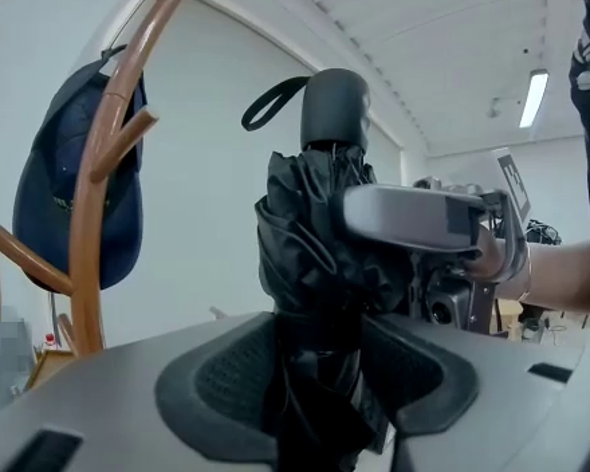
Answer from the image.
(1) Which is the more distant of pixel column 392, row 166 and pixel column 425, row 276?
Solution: pixel column 392, row 166
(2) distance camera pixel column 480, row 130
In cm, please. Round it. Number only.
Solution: 240
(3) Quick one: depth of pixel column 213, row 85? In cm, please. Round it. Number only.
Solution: 99
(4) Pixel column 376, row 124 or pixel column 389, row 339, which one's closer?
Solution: pixel column 389, row 339
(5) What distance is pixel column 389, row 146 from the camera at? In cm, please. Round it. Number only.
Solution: 269
